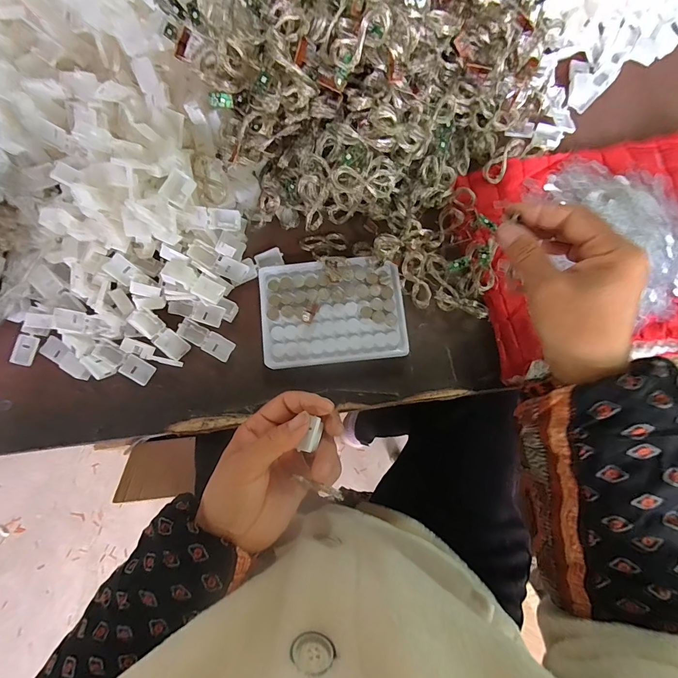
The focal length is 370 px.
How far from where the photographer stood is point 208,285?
345 mm

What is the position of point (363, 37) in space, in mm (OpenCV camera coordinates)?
(18, -222, 271)

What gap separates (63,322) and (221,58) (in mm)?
262

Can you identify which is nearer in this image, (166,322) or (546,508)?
(546,508)

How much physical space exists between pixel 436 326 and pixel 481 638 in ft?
0.759

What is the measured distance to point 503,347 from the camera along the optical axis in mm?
340

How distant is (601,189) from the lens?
35.7 cm

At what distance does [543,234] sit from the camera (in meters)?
0.298

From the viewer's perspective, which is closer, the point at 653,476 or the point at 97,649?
the point at 653,476

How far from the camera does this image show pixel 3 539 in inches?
39.38

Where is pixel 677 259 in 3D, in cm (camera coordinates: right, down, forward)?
(31.6, -7.4, 34.5)

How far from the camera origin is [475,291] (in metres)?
0.342

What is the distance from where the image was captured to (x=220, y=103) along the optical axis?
1.022 ft

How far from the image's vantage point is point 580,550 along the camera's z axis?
24.8 cm

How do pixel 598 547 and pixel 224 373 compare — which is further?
pixel 224 373

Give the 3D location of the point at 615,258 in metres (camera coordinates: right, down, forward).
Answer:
(0.170, -0.050, 0.227)

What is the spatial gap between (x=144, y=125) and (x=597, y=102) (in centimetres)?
45.4

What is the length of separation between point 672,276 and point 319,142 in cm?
34.2

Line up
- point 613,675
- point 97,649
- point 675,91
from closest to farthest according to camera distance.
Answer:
point 613,675
point 97,649
point 675,91

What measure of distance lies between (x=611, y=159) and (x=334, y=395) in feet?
1.202

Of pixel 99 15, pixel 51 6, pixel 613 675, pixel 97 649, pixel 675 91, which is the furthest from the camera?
pixel 675 91

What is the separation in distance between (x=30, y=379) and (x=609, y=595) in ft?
1.624

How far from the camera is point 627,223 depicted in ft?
1.122
